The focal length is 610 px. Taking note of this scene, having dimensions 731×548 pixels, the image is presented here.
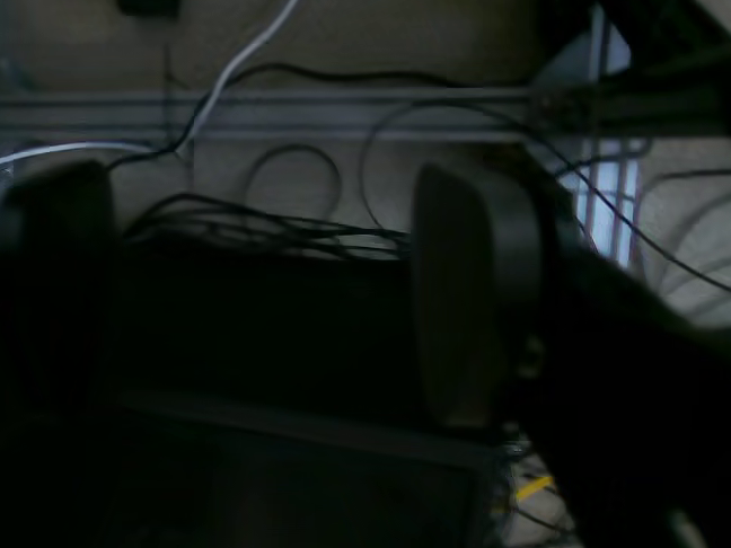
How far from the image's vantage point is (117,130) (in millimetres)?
761

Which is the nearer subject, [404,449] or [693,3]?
[404,449]

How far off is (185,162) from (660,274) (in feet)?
2.06

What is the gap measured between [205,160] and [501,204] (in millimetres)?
788

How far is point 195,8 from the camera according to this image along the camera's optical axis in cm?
77.7

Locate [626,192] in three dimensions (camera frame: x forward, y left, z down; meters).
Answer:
(0.741, -0.292, -0.094)

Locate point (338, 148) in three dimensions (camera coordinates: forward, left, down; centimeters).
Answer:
(80.7, 3.7, -16.6)

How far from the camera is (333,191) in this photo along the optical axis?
0.82 m

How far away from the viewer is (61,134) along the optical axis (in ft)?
2.53

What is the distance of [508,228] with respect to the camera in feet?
0.28

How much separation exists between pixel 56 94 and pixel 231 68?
264mm

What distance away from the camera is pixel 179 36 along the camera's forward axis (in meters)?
0.79

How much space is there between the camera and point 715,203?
0.79 metres

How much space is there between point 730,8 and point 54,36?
873 mm

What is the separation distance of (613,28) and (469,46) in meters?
0.16

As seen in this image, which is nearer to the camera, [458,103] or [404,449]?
[404,449]

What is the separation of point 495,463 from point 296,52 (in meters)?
0.59

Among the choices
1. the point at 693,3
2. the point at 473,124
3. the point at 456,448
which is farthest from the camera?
the point at 473,124

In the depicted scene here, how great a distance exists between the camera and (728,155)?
0.79 meters

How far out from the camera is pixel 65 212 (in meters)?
0.09

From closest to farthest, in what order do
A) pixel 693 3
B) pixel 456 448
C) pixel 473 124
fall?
pixel 456 448 < pixel 693 3 < pixel 473 124

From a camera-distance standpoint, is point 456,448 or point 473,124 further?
point 473,124

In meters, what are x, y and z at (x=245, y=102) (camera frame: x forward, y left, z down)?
(0.749, 0.152, -0.216)
